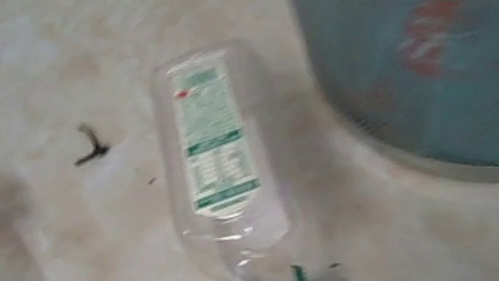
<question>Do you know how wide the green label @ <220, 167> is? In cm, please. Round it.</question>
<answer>3</answer>
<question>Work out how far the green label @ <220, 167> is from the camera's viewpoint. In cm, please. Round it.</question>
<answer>26</answer>
